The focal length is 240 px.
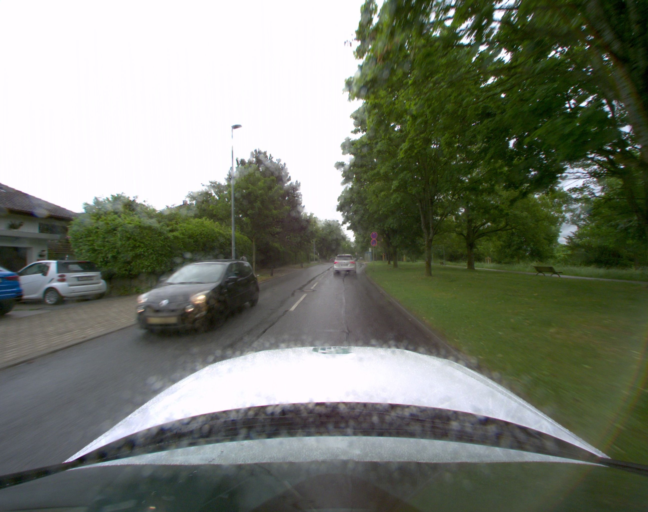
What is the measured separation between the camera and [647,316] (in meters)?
3.83

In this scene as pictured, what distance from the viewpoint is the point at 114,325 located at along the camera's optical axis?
17.7ft

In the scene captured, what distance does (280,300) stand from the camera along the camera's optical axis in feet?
27.1

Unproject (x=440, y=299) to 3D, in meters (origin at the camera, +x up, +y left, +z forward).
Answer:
(-1.25, -3.17, 6.86)

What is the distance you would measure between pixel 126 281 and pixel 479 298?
1389 centimetres

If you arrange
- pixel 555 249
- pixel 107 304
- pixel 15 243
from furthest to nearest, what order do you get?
pixel 555 249, pixel 15 243, pixel 107 304

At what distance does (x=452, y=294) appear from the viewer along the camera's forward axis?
7326mm

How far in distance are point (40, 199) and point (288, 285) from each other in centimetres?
2496

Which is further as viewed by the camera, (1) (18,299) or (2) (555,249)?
(2) (555,249)

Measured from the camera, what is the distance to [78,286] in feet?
28.5

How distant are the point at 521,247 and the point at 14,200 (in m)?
48.6

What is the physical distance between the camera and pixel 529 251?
2925cm

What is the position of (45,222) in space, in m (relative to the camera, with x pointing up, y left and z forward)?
(2.58, 22.92, 19.63)

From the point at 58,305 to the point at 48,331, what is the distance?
4.41 metres

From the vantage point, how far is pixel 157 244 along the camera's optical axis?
1064cm

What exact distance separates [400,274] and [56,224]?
2826cm

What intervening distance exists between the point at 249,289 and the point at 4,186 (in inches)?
1091

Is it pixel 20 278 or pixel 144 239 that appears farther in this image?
pixel 144 239

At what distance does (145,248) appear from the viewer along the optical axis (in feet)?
34.1

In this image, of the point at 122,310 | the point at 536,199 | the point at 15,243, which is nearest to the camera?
the point at 122,310

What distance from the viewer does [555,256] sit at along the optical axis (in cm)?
2858

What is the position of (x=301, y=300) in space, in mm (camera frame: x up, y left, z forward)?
(-1557, 937, 8246)
